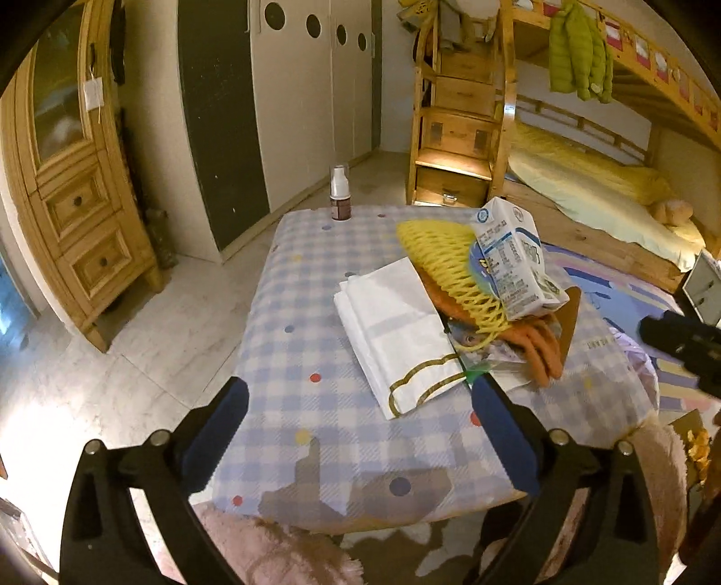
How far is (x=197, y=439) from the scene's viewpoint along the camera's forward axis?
2.55 inches

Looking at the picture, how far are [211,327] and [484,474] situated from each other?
905 mm

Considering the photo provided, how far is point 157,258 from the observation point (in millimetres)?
1049

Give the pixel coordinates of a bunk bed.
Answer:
(586, 180)

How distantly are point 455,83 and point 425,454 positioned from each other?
210.9cm

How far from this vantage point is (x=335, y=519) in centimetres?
14.6

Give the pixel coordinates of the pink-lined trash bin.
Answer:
(640, 365)

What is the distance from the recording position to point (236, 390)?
0.095m

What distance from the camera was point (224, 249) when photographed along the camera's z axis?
42.65 inches

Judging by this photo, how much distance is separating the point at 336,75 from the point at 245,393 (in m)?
2.001

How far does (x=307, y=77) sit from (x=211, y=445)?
1689 mm

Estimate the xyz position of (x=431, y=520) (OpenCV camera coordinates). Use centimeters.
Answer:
(5.1, 15.2, 14.6)

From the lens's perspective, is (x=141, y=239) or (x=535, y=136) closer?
(x=141, y=239)

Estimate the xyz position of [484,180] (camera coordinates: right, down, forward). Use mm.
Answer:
(664, -661, 1267)

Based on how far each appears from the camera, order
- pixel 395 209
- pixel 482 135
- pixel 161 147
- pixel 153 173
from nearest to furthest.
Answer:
1. pixel 395 209
2. pixel 161 147
3. pixel 153 173
4. pixel 482 135

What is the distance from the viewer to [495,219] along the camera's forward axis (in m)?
0.210

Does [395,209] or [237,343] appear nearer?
[395,209]

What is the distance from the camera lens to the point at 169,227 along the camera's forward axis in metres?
1.047

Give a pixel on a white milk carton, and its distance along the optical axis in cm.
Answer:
[514, 261], 19.7 cm

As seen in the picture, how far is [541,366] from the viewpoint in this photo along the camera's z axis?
19.4 cm

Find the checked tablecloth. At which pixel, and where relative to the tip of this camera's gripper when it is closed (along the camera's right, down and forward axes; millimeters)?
(316, 351), offset (-40, 9, 123)

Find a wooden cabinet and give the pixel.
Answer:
(77, 189)

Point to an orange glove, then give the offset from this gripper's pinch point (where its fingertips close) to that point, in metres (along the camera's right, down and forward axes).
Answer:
(536, 347), offset (0.153, 0.002, 0.072)
